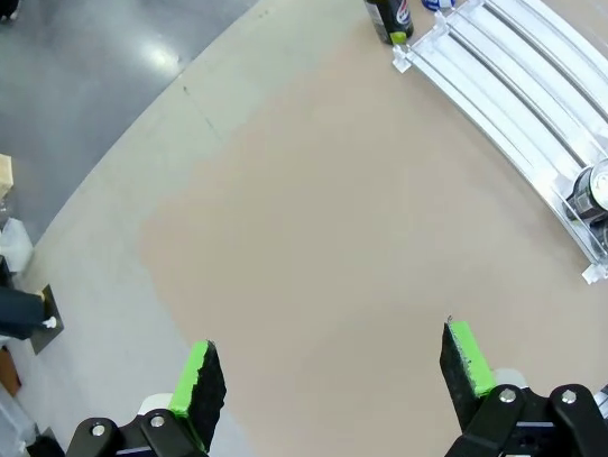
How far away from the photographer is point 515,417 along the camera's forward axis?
0.086m

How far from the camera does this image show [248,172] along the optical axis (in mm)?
565

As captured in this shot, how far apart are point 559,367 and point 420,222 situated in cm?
25.2

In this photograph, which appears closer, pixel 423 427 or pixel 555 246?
pixel 555 246

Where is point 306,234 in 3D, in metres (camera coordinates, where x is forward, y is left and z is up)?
(0.526, -0.004, -0.007)

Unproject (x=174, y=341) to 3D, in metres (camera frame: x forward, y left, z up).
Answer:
(1.609, 0.543, -0.479)

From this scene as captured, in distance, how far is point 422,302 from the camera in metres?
0.467

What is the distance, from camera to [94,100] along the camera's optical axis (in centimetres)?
199.2

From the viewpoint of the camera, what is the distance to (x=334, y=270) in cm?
50.8

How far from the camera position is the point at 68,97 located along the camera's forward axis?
209.3 centimetres

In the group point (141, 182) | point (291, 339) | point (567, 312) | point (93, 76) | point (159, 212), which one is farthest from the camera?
point (93, 76)

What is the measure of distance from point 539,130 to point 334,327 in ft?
1.161

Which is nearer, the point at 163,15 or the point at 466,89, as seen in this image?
the point at 466,89

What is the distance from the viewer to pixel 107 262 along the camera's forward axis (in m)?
1.795

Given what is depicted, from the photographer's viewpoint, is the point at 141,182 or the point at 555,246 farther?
the point at 141,182

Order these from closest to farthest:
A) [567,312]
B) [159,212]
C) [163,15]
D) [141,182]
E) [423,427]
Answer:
[567,312]
[423,427]
[159,212]
[141,182]
[163,15]

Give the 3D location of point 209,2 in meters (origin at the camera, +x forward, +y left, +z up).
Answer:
(1.792, 0.477, 1.134)

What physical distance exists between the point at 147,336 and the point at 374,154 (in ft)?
4.947

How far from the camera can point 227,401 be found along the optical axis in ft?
1.782

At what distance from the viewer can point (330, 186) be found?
521mm

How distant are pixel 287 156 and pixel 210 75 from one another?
136.8 cm

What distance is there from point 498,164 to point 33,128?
2.734 metres

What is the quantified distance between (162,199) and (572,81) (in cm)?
162.7
